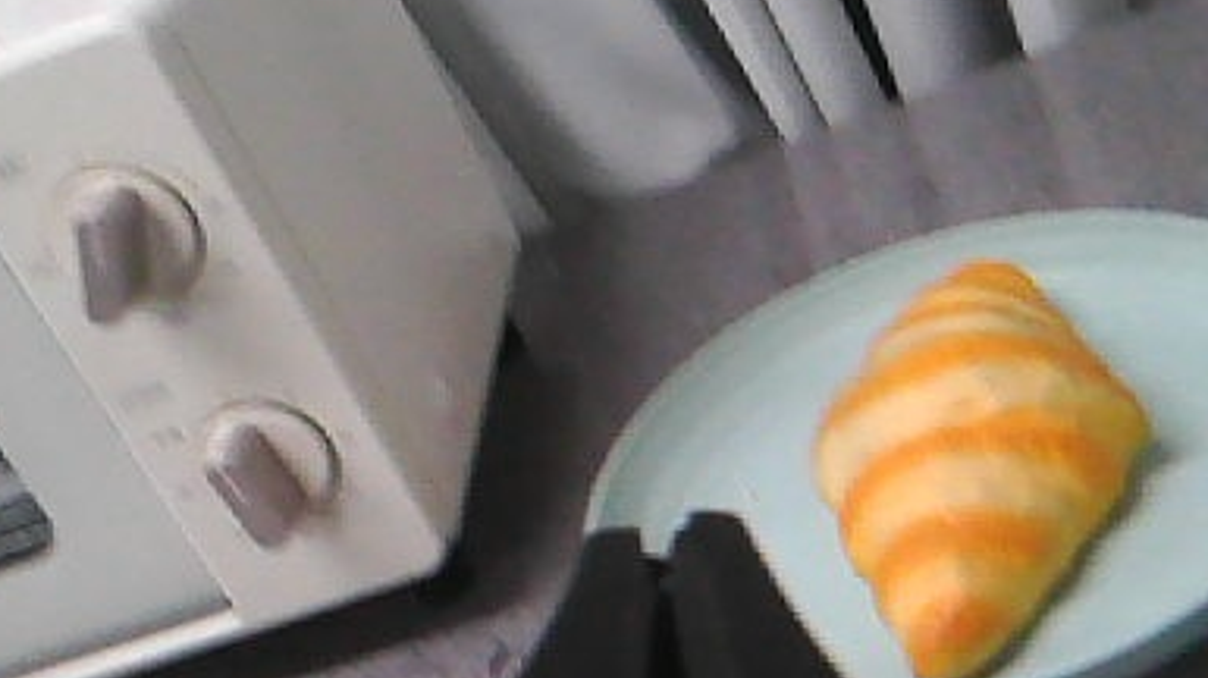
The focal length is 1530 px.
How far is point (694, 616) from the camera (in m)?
0.10
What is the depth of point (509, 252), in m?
0.59
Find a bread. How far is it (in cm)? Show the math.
Location: (977, 453)
Endpoints: (861, 572), (1087, 346)
Size in pixels = sqrt((1087 - 861)^2 + (572 - 346)^2) = 320 px
True size: about 8.0 cm
Depth = focal length * true size / size in pixels = 1530 * 8.0 / 320 = 38.2 cm
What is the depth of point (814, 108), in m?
0.68
